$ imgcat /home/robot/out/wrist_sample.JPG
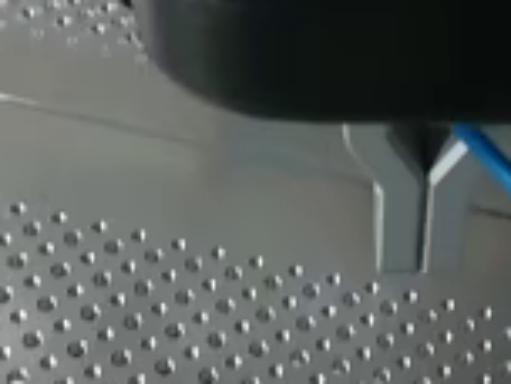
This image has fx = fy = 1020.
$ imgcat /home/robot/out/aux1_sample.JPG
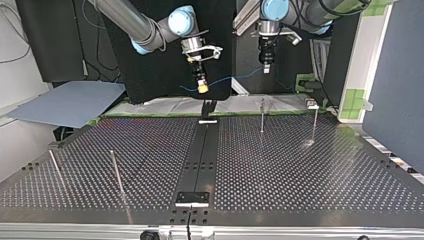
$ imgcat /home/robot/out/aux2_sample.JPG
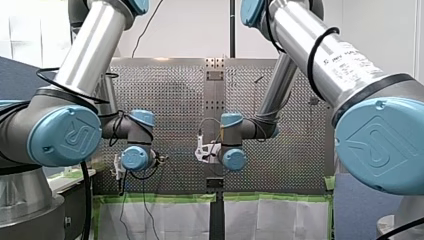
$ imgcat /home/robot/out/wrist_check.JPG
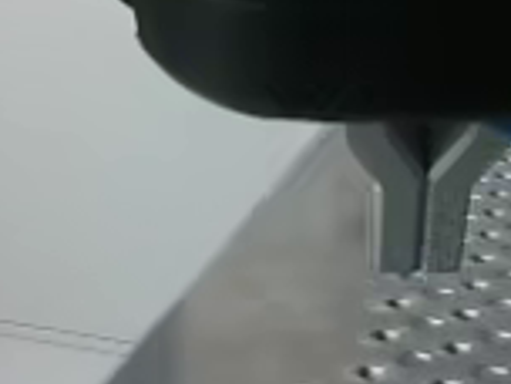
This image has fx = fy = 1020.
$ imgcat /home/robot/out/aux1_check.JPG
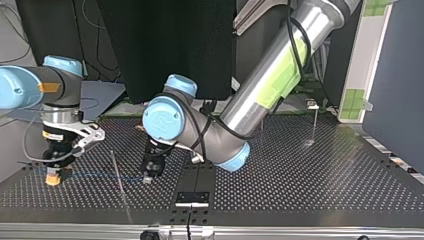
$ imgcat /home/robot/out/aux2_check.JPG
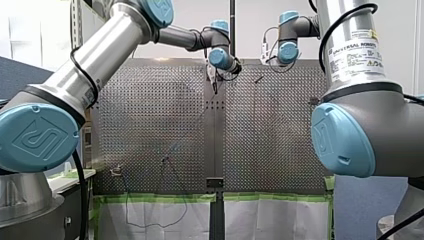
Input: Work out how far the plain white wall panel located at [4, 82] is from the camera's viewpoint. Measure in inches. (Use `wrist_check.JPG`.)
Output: Roughly 55.4 in.
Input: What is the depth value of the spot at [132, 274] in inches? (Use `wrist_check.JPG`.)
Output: About 57.7 in.
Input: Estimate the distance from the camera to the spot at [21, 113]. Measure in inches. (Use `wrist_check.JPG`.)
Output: The camera is 55.8 in from the spot at [21, 113].
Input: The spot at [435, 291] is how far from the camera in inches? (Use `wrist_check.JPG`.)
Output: Somewhere near 12.1 in.
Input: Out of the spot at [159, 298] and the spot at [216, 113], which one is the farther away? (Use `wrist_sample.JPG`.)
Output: The spot at [216, 113], I'd say.
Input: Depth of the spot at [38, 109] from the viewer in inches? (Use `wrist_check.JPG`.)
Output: It's 55.4 in away.
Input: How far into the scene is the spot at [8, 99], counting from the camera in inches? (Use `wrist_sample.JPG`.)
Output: I'd say 22.1 in.
